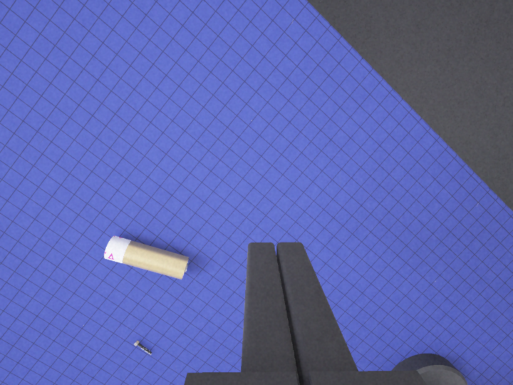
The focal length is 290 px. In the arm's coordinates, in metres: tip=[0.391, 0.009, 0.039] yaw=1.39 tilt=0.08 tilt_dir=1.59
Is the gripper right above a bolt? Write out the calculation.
Bolt: at (142, 347)
Going straight down, the gripper lands at: (253, 201)
Gap right in the image: about -0.112 m
Gap up in the image: about -0.147 m
Image right, in the arm's axes = (cos(yaw), sin(yaw)) = (cos(1.39), sin(1.39)) = (0.180, 0.984)
Image up, in the arm's axes = (-sin(yaw), cos(yaw)) = (-0.984, 0.180)
Move = gap right * image right + gap up * image up = -0.112 * (0.180, 0.984) + (-0.147) * (-0.984, 0.180) = (0.124, -0.137) m
Target = tip + move = (0.391, 0.009) + (0.124, -0.137) = (0.515, -0.128) m
Distance to move = sqrt(0.124^2 + (-0.137)^2) = 0.185 m
Lined up (within 0.02 m)? 0.185 >= 0.02, so no
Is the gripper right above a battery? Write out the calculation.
Battery: at (146, 257)
Going straight down, the gripper lands at: (253, 201)
Gap right in the image: about -0.097 m
Gap up in the image: about -0.044 m
Image right, in the arm's axes = (cos(yaw), sin(yaw)) = (cos(1.39), sin(1.39)) = (0.180, 0.984)
Image up, in the arm's axes = (-sin(yaw), cos(yaw)) = (-0.984, 0.180)
Move = gap right * image right + gap up * image up = -0.097 * (0.180, 0.984) + (-0.044) * (-0.984, 0.180) = (0.026, -0.103) m
Target = tip + move = (0.391, 0.009) + (0.026, -0.103) = (0.417, -0.094) m
Distance to move = sqrt(0.026^2 + (-0.103)^2) = 0.106 m
Lined up (within 0.02 m)? 0.106 >= 0.02, so no
